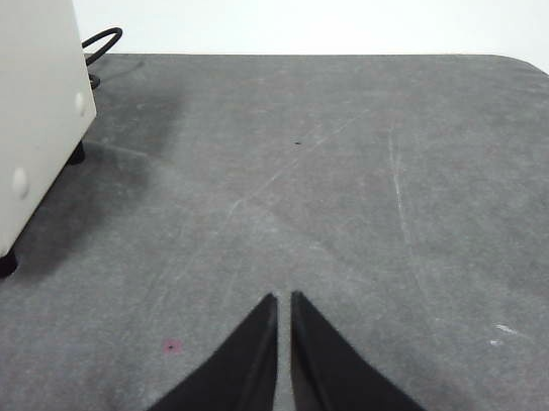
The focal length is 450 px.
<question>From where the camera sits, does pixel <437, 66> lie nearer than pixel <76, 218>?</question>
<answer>no</answer>
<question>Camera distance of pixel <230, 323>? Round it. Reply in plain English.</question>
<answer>Somewhere near 27 centimeters.</answer>
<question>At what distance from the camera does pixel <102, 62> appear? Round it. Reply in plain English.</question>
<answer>Roughly 64 centimeters from the viewpoint.</answer>
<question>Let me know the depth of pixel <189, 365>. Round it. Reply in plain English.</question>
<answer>Close to 24 centimeters.</answer>
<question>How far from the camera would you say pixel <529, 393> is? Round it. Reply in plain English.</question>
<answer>About 23 centimeters from the camera.</answer>
